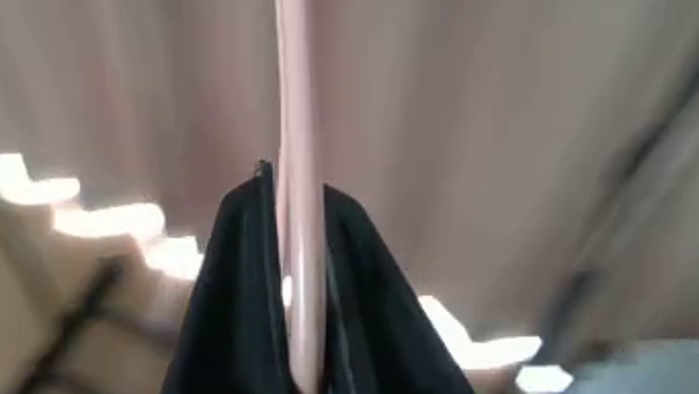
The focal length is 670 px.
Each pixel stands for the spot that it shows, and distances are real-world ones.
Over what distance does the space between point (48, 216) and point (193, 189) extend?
0.407 meters

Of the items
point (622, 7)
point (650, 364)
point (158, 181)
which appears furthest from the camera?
point (158, 181)

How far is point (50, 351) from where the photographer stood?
1.126 meters

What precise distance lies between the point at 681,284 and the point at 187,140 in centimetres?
71.6

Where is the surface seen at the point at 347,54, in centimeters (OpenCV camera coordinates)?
(-0.5, -16.9, 80.6)

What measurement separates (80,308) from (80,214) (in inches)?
7.43

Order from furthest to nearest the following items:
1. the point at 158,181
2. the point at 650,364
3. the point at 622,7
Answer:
the point at 158,181 → the point at 650,364 → the point at 622,7

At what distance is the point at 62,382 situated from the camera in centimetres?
110.0

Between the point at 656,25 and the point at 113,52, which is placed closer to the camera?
the point at 656,25

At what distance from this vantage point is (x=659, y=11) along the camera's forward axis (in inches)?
26.78

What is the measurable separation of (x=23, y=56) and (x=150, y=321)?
526 mm

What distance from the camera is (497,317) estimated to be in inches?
44.57

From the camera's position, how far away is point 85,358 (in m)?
1.129

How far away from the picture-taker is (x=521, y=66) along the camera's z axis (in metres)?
0.762

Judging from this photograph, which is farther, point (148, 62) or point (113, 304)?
point (113, 304)

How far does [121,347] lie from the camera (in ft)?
3.779

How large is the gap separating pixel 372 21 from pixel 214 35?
8.07 inches

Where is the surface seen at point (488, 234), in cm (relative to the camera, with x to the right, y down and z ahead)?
(19.3, 5.6, 98.3)

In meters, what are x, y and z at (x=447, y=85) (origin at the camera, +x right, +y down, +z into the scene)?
(0.111, -0.129, 0.805)

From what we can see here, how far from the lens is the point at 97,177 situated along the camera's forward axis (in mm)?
1116

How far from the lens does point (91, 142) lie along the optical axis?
1040 millimetres

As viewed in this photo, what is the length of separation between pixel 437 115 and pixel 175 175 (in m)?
0.456

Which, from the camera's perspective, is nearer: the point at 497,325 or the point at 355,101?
the point at 355,101
